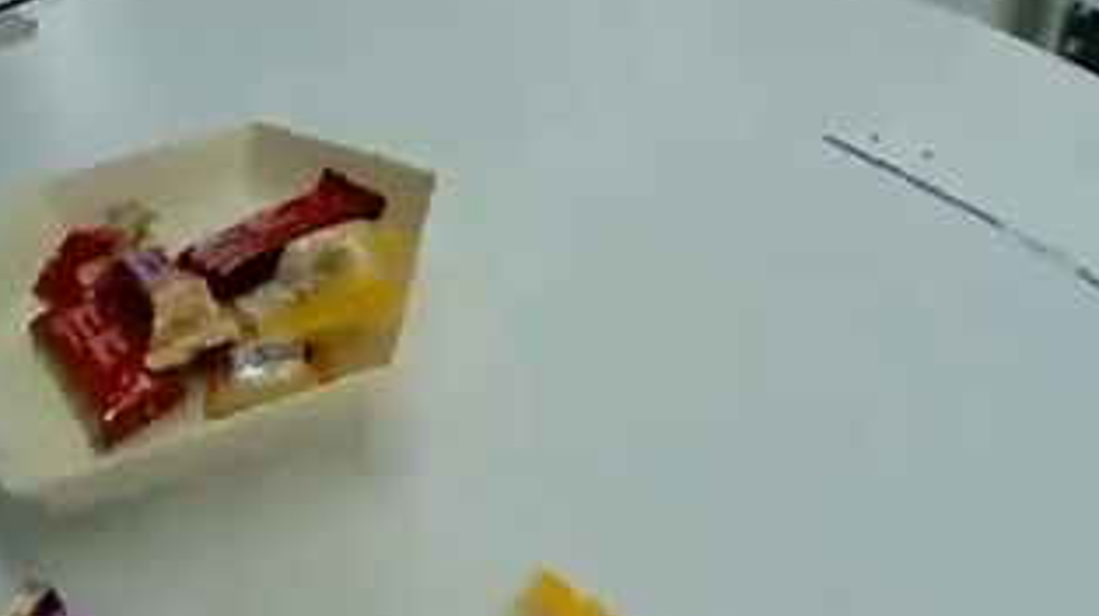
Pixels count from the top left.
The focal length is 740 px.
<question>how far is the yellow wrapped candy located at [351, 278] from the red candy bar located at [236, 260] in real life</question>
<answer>6.4 cm.</answer>
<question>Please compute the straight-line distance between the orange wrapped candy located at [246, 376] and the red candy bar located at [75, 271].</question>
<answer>11.0 cm.</answer>
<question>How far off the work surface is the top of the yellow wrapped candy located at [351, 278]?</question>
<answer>3.9 cm.</answer>
